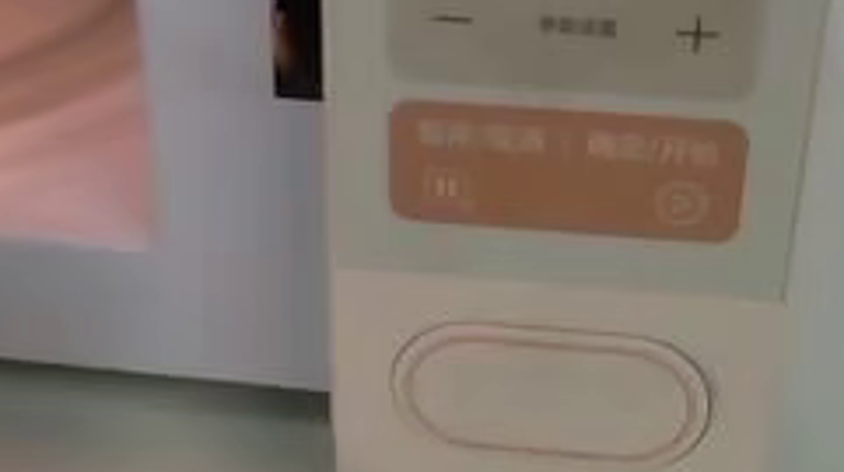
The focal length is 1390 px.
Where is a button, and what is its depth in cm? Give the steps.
Position in the image: (551, 393)
Endpoints: (396, 383), (710, 405)
Apparent size = sqrt((710 - 396)^2 + (405 - 383)^2) = 315 px
Actual size: about 5.7 cm
Distance = focal length * actual size / apparent size = 1390 * 5.7 / 315 = 25.2 cm
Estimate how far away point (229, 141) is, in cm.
24.4
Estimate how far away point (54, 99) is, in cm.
34.4
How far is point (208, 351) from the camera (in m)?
0.288
